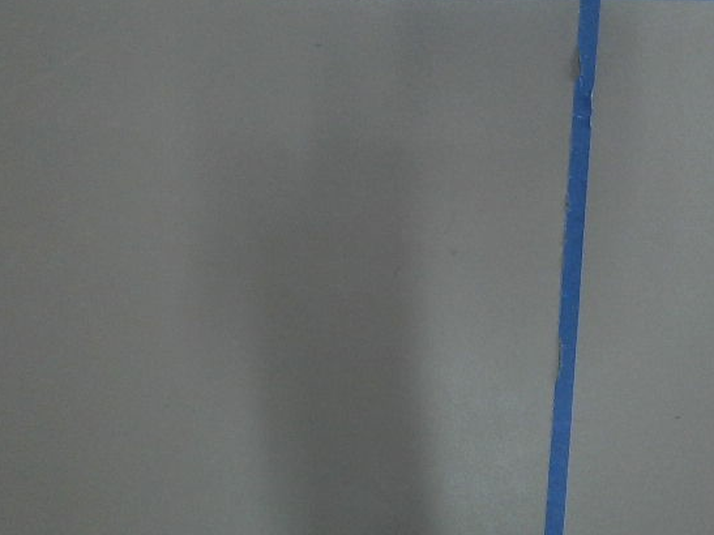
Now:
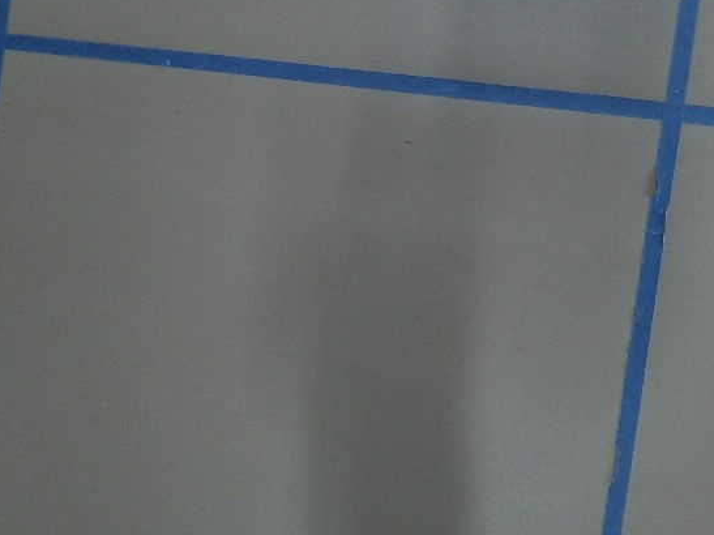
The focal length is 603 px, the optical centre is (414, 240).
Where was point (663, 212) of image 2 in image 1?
[589, 94]
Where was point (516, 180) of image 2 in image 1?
[435, 76]
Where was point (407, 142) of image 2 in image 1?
[318, 46]
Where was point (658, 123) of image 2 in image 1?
[577, 0]
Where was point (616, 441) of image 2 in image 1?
[559, 335]
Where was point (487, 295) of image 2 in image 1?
[416, 200]
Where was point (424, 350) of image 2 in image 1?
[357, 263]
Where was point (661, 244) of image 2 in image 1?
[589, 129]
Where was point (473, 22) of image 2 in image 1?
out of view
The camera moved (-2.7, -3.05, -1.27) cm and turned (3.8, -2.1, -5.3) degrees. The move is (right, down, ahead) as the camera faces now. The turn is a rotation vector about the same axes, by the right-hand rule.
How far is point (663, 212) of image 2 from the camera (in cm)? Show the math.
In image 1: (589, 94)
Lens distortion: small
Without the rotation = (589, 94) rotated by (-3.8, 2.1, 5.3) degrees = (622, 152)
Parallax in y = 152 − 212 = -60 px
Pixels from centre = 152 − 240 = -88 px
Depth = (focal length × move down − pixels from centre × move ahead) ÷ parallax = (603 × (-3.05) − (-88) × (-1.27)) ÷ (-60) = (-1839.15 − 111.76) ÷ (-60) = -1950.91 ÷ (-60) = 32.5 cm
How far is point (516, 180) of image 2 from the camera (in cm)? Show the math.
In image 1: (435, 76)
Lens distortion: small
Without the rotation = (435, 76) rotated by (-3.8, 2.1, 5.3) degrees = (470, 121)
Parallax in y = 121 − 180 = -59 px
Pixels from centre = 121 − 240 = -119 px
Depth = (focal length × move down − pixels from centre × move ahead) ÷ parallax = (603 × (-3.05) − (-119) × (-1.27)) ÷ (-59) = (-1839.15 − 151.13) ÷ (-59) = -1990.28 ÷ (-59) = 33.7 cm
